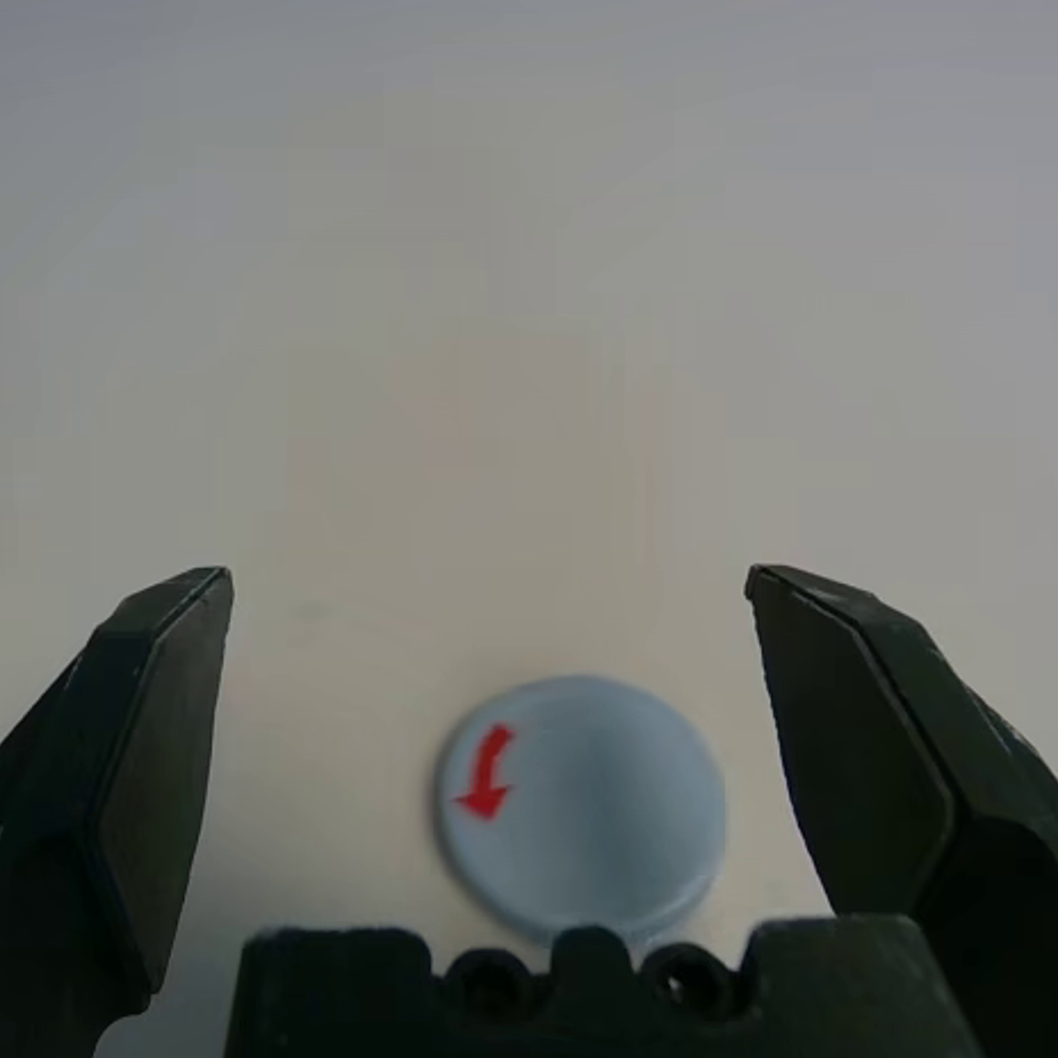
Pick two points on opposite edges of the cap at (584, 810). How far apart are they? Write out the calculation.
Actual size ≈ 4.9 cm
Edges: (432, 807), (726, 814)
Size in pixels = sqrt((726 - 432)^2 + (814 - 807)^2) = 294 px
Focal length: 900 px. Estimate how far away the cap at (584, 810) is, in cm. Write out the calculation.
Distance from the camera = focal length * actual size / size in pixels = 900 * 4.9 / 294 = 15.0 cm
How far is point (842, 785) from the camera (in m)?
0.10
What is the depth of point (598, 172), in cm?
30.7
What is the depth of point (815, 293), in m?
0.25
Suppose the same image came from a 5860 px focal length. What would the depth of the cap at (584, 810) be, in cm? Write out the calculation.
Distance from the camera = focal length * actual size / size in pixels = 5860 * 4.9 / 294 = 97.7 cm
